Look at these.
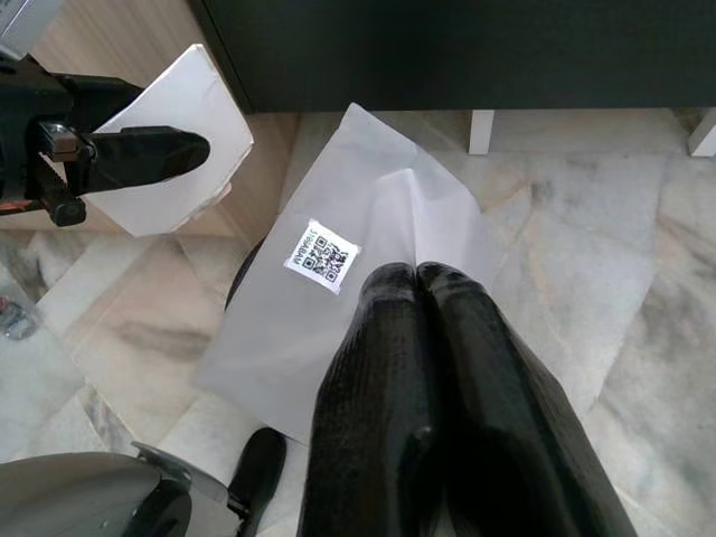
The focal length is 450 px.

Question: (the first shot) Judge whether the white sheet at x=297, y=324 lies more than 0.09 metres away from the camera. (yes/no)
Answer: yes

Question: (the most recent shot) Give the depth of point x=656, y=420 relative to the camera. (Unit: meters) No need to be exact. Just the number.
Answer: 0.66

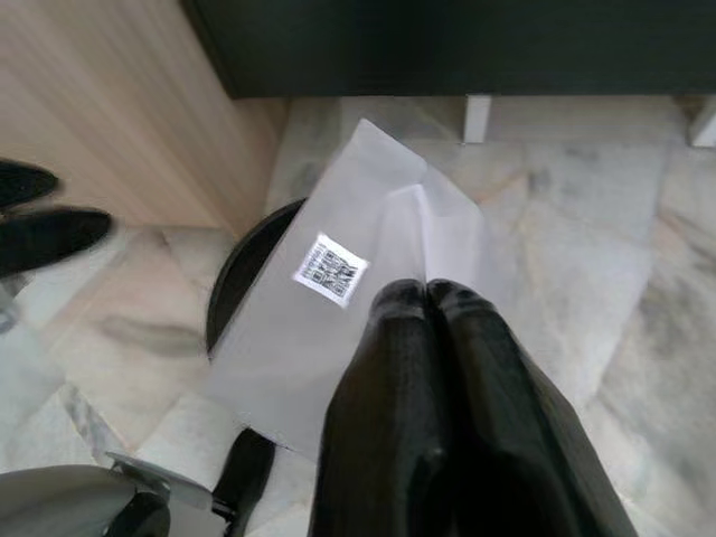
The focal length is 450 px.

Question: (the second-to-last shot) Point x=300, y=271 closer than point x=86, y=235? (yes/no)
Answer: yes

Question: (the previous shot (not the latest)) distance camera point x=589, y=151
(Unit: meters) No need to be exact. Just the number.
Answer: 0.87

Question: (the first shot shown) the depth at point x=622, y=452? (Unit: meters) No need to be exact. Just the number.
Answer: 0.65

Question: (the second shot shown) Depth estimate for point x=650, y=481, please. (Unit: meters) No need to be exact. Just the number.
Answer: 0.62

